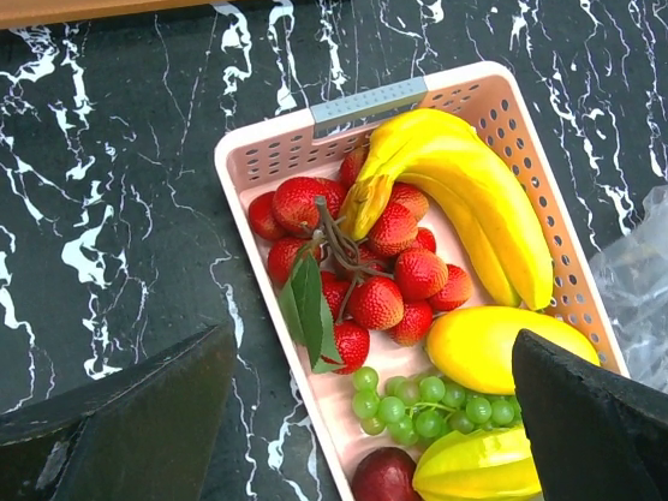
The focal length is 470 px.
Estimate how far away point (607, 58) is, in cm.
44.4
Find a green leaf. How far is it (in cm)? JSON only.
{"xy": [309, 309], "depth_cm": 28.5}
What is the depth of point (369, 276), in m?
0.317
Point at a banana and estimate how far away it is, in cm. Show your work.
Pixel: (469, 189)
Endpoints: (365, 160), (545, 240)
Apparent size = sqrt((545 - 365)^2 + (240 - 160)^2) = 197 px
True size: about 13.7 cm
Depth = focal length * true size / apparent size = 470 * 13.7 / 197 = 32.7 cm
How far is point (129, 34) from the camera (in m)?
0.346
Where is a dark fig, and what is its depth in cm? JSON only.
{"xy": [387, 485], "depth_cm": 31.5}
